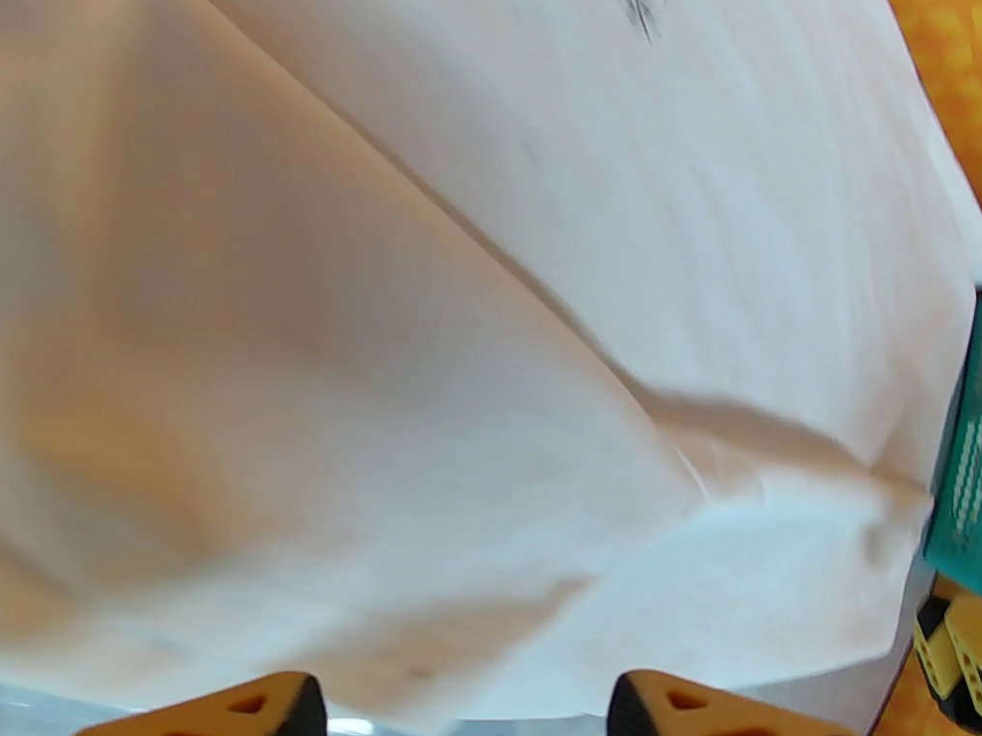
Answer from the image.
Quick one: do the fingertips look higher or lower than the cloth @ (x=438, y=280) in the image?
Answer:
lower
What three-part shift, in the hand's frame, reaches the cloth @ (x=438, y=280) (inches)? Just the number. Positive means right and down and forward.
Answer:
[0.2, -1.3, 2.9]
